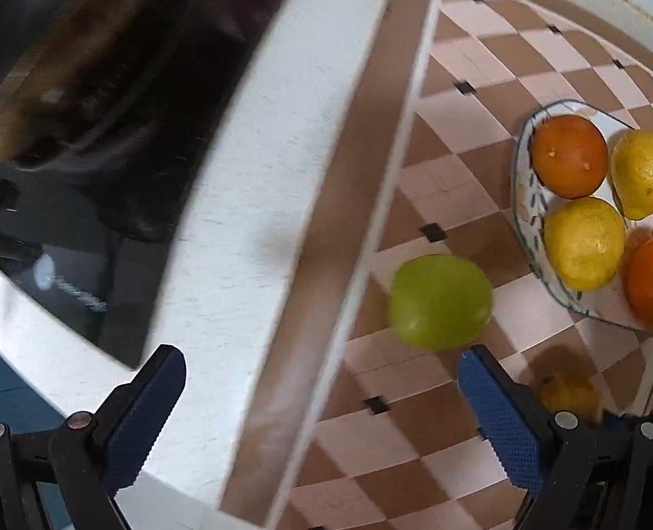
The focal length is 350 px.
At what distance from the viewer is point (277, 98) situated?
244mm

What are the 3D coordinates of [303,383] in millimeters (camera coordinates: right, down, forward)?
(-15, 81, 225)

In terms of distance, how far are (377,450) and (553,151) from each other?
227 mm

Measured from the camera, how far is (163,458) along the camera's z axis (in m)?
0.231

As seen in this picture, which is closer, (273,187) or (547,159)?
(547,159)

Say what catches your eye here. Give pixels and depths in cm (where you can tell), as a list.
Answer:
- patterned glass plate (526, 210)
- dark cooktop (138, 181): 24.6 cm
- black pan (60, 36): 9.9 cm
- loose green apple (440, 302): 17.0 cm

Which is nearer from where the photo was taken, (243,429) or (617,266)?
(617,266)

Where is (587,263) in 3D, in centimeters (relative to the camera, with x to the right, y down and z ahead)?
(15.2, 0.2, 15.9)

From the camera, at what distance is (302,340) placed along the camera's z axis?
0.227 m

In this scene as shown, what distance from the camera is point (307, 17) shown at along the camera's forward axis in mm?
249

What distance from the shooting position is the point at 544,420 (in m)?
0.067

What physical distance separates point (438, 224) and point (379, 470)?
180 mm

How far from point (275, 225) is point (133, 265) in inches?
4.75

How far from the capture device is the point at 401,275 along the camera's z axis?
18.6cm

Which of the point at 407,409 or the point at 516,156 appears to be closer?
the point at 516,156

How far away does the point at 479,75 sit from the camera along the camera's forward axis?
0.229 m

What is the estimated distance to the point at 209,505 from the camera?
0.734 ft

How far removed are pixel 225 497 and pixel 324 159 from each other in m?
0.274
